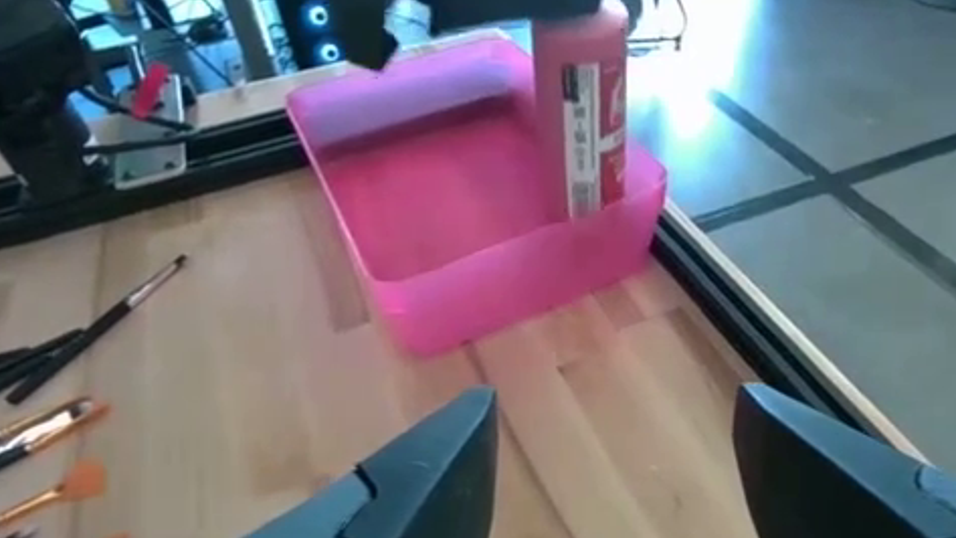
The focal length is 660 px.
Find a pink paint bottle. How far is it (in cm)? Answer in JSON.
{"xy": [579, 47], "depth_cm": 32.3}
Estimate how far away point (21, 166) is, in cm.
46.0
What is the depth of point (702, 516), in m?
0.305
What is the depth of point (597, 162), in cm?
35.9
